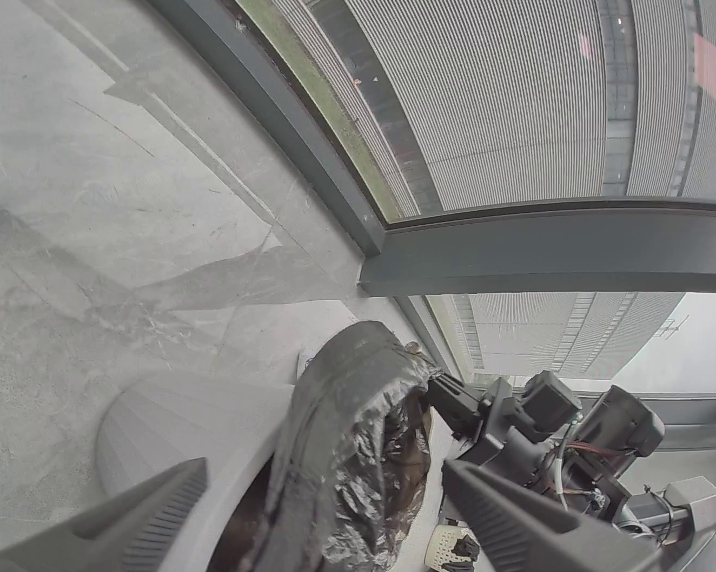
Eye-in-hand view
What's the distance to the spot at pixel <105, 421> from the camera position? [inches] Roughly is fine.
Answer: 7
how far between the spot at pixel <186, 291> and the spot at pixel <234, 354>
[inches] Roughly is fine.
Answer: 4
Find the real distance, not the image one, between the spot at pixel <110, 220> and the spot at pixel <466, 481>. [inches] Roughly is fine.
Answer: 14
Is the spot at pixel <234, 354> more than 30 inches from where the picture was taken?
Answer: No.
So which is further, the spot at pixel <466, 481> or the spot at pixel <110, 220>?
Answer: spot at pixel <110, 220>
Depth of the spot at pixel <339, 322> from the viewer? [inches] Roughly is fine.
Answer: 23
Estimate the camera's range to the spot at pixel <180, 142>. [inches] Roughly is fine.
Answer: 12
how far away is the spot at pixel <186, 291> from the camera in this shot
[inches] Roughly is fine.
Answer: 12
